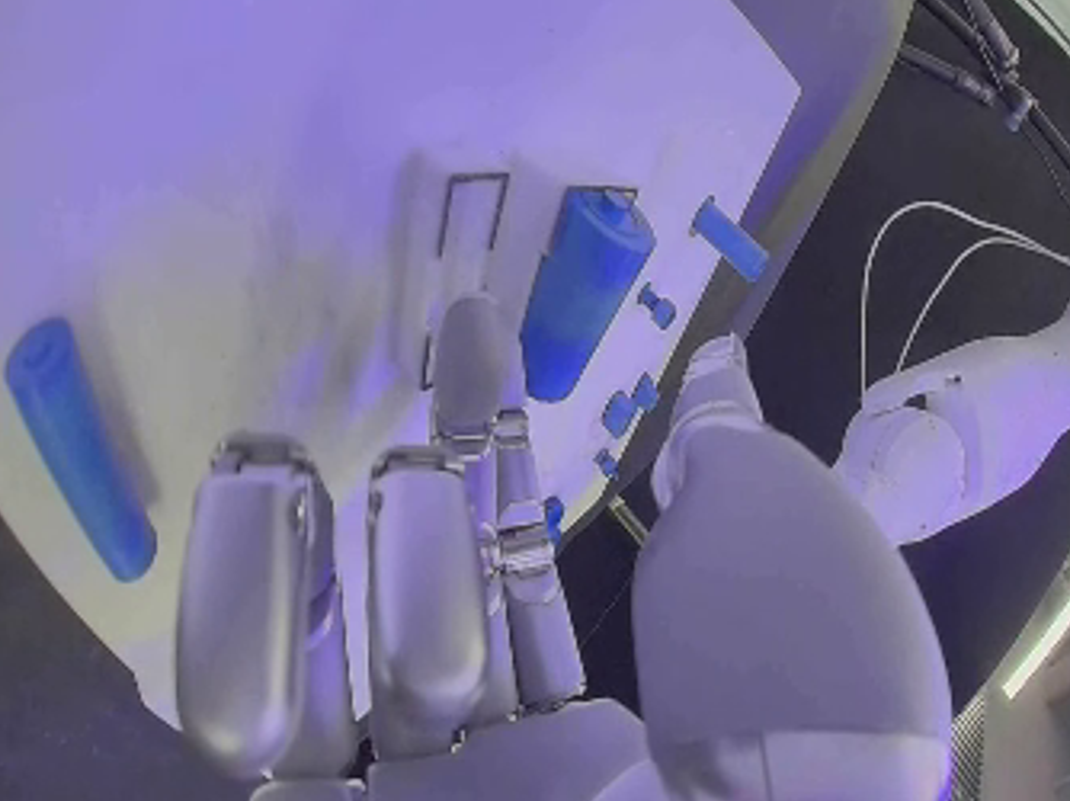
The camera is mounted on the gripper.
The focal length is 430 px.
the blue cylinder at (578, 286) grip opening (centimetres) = 3
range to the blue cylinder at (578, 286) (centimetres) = 14
